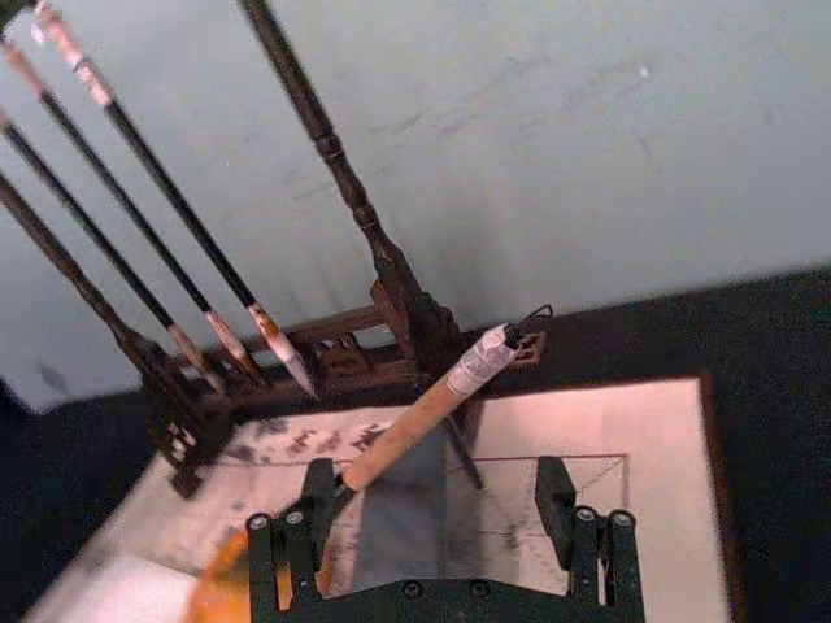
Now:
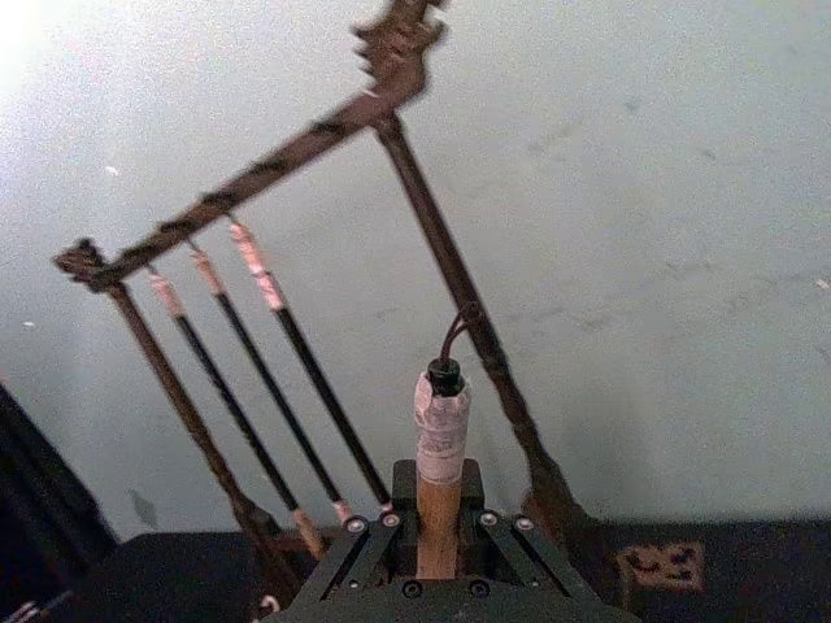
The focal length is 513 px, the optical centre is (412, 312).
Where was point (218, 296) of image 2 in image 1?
[43, 98]
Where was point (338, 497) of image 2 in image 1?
[207, 307]
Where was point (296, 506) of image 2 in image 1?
[171, 323]
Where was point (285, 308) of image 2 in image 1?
[115, 105]
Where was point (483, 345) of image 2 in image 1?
[315, 127]
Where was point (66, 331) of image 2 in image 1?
out of view
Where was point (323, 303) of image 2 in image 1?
[189, 131]
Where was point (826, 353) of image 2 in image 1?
[646, 143]
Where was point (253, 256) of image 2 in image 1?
[68, 43]
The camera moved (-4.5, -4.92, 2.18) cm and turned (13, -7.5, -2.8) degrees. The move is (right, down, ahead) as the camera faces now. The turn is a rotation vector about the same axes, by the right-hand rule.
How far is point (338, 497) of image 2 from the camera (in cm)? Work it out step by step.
Match in image 1: (207, 307)
Lens distortion: small
With the camera's turn undone = (207, 307) rotated by (-13, 7.5, 2.8) degrees = (276, 415)
Disparity in y = 415 - 497 = -82 px
Pixels from centre = 415 - 312 = 103 px
Depth = (focal length * move down - pixels from centre * move ahead) / disparity = (513 * (-4.92) - 103 * 2.18) / (-82) = (-2523.96 - 224.54) / (-82) = -2748.5 / (-82) = 33.5 cm
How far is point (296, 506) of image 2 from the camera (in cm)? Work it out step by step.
Match in image 1: (171, 323)
Lens distortion: small
With the camera's turn undone = (171, 323) rotated by (-13, 7.5, 2.8) degrees = (240, 428)
Disparity in y = 428 - 506 = -78 px
Pixels from centre = 428 - 312 = 116 px
Depth = (focal length * move down - pixels from centre * move ahead) / disparity = (513 * (-4.92) - 116 * 2.18) / (-78) = (-2523.96 - 252.88) / (-78) = -2776.84 / (-78) = 35.6 cm
